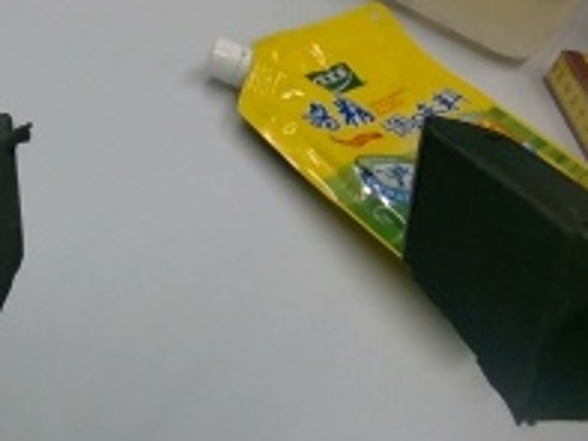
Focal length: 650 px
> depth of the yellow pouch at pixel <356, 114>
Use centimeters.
34.8 cm
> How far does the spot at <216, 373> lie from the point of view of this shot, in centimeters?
23.3 cm
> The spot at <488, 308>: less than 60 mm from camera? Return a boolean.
False
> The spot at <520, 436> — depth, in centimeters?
25.7 cm
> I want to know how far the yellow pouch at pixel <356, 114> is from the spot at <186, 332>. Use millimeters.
162 mm
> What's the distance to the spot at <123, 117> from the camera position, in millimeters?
309 mm
